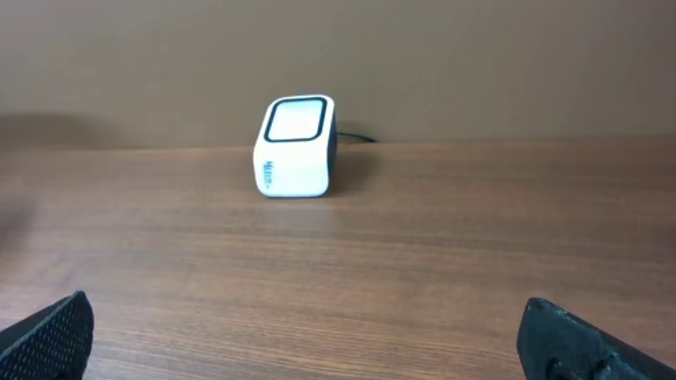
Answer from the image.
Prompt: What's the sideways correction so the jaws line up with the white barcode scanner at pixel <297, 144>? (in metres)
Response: I'd say 0.013 metres to the left.

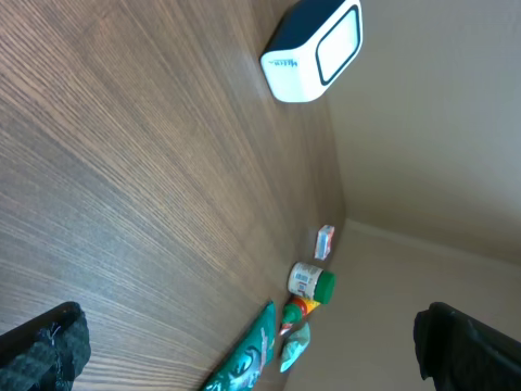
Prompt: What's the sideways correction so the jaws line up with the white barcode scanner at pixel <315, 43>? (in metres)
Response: I'd say 0.066 metres to the right.

